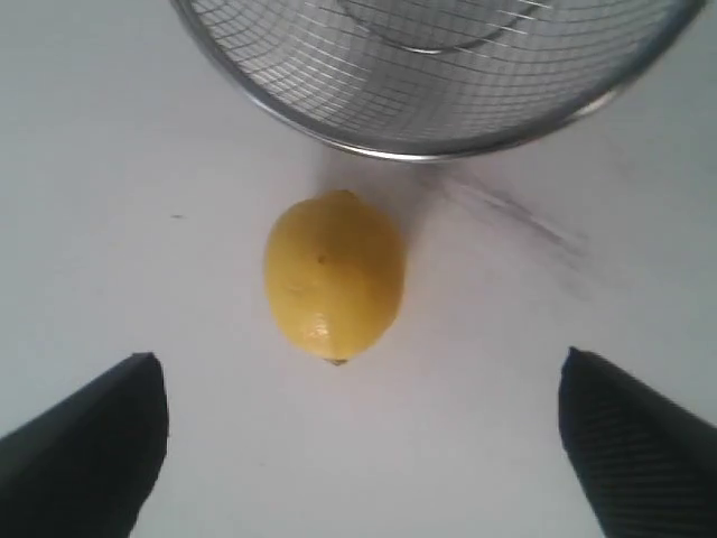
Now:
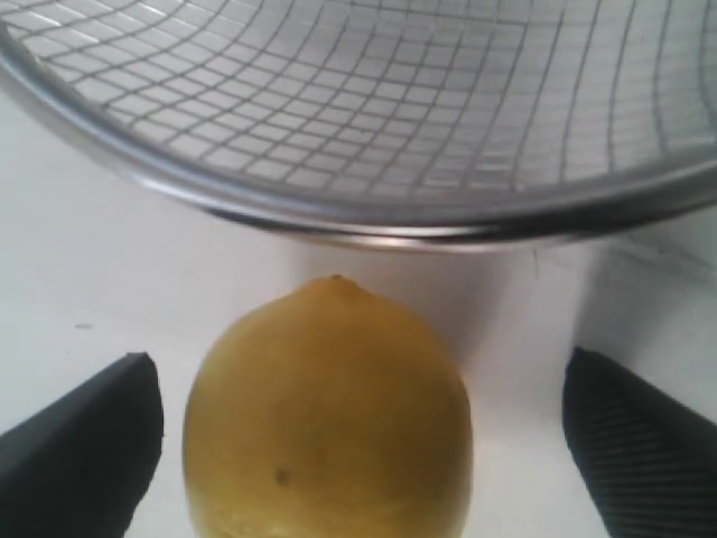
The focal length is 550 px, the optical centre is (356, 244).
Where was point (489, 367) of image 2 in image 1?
[415, 254]
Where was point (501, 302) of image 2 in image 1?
[426, 220]
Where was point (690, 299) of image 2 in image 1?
[516, 226]
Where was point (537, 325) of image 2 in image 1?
[443, 234]
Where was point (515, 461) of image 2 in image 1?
[423, 305]
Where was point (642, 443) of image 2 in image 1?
on the gripper
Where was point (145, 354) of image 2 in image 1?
on the gripper
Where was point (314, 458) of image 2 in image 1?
[336, 253]
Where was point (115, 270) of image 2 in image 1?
[205, 183]
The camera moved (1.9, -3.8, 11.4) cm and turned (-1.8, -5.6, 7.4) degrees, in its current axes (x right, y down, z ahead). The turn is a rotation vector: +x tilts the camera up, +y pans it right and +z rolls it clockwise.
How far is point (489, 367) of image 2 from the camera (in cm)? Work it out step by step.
In image 1: (415, 254)
Lens distortion: small
Without the rotation = (415, 254) rotated by (1.8, 5.6, -7.4) degrees = (470, 225)
Parallax in y = 225 - 367 = -142 px
Pixels from centre = 225 - 244 = -19 px
Depth = (focal length * move down - pixels from centre * move ahead) / parallax = (550 * (-3.8) - (-19) * 11.4) / (-142) = (-2090 - (-216.6)) / (-142) = -1873.4 / (-142) = 13.2 cm
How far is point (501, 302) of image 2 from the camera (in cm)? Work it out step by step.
In image 1: (426, 220)
Lens distortion: small
Without the rotation = (426, 220) rotated by (1.8, 5.6, -7.4) degrees = (477, 190)
Parallax in y = 190 - 302 = -112 px
Pixels from centre = 190 - 244 = -54 px
Depth = (focal length * move down - pixels from centre * move ahead) / parallax = (550 * (-3.8) - (-54) * 11.4) / (-112) = (-2090 - (-615.6)) / (-112) = -1474.4 / (-112) = 13.2 cm
